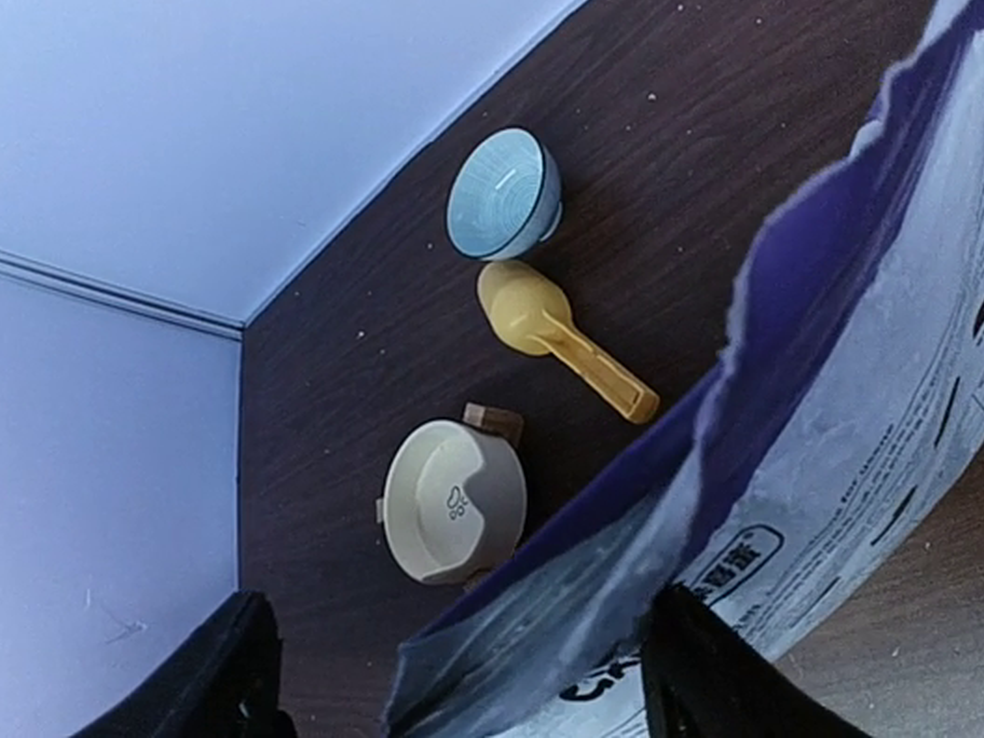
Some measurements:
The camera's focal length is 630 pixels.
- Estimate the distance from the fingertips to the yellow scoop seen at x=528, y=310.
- Around 0.382 m
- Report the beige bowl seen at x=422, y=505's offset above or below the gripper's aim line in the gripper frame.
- 0.283 m down
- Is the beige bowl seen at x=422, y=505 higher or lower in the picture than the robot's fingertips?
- Higher
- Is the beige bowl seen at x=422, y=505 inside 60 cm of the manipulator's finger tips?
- Yes
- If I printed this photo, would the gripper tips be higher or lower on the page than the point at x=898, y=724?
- Higher
